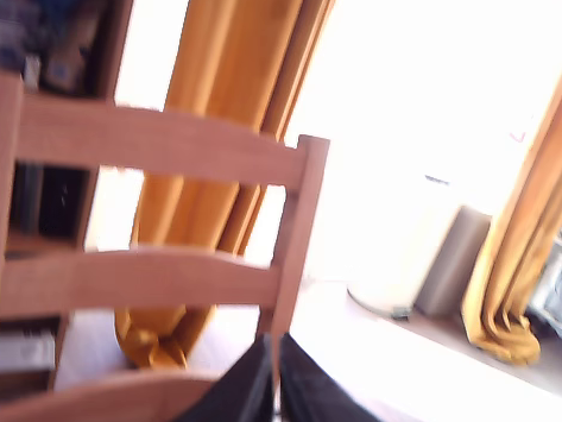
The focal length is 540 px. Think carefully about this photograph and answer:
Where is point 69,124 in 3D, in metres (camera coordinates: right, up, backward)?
(-0.154, 0.063, -0.387)

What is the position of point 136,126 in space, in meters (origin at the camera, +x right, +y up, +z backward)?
(-0.113, 0.066, -0.417)

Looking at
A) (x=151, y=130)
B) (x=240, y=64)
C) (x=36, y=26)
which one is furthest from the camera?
(x=240, y=64)

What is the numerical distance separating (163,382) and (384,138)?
1789 mm

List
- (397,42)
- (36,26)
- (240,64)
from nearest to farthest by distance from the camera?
(36,26) → (240,64) → (397,42)

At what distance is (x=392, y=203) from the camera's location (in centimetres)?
231.2

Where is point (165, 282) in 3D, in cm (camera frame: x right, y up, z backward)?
(-10.7, -6.6, -49.3)

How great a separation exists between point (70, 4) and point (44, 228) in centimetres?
48.2

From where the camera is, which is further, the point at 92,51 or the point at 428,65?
the point at 428,65

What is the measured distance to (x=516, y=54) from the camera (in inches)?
87.08

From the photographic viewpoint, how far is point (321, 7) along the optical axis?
140.7 centimetres

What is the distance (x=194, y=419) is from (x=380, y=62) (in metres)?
2.09

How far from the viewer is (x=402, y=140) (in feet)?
7.28

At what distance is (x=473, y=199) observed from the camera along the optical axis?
2.41m

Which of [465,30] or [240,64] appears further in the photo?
[465,30]

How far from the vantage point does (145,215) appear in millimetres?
1417

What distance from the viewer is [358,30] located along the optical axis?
1984mm

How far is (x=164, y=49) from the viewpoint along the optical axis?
1.49 meters

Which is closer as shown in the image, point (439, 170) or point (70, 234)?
point (70, 234)

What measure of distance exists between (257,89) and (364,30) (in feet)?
2.48

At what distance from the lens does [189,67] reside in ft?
4.18

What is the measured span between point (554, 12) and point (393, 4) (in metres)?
0.69

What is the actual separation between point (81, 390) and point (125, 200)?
1160mm
